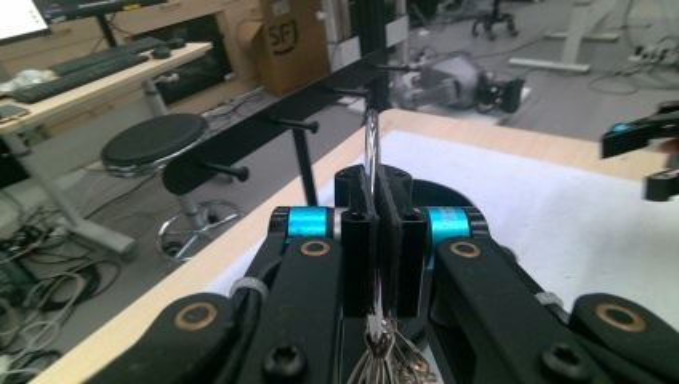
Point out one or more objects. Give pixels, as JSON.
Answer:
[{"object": "ring", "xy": [370, 144]}]

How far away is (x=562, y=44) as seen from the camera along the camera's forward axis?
8.659ft

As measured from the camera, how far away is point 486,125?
0.610 metres

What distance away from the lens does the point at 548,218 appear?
1.283 feet

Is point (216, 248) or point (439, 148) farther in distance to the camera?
point (439, 148)

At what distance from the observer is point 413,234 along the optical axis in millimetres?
81

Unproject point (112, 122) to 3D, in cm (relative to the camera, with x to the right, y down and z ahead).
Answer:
(-103.3, -31.8, 157.2)

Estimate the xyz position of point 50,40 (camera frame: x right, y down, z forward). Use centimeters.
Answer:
(-152.1, -79.6, 181.5)

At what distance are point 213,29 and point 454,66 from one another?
1647 mm

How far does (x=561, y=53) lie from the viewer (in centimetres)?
248.2

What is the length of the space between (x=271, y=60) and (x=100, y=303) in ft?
5.968

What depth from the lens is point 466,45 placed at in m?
2.932

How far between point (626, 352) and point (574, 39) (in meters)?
2.773

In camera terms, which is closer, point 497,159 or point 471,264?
point 471,264

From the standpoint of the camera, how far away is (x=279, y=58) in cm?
243.6

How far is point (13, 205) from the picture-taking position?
181.3 cm

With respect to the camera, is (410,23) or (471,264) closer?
(471,264)

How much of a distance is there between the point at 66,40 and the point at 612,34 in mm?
3630
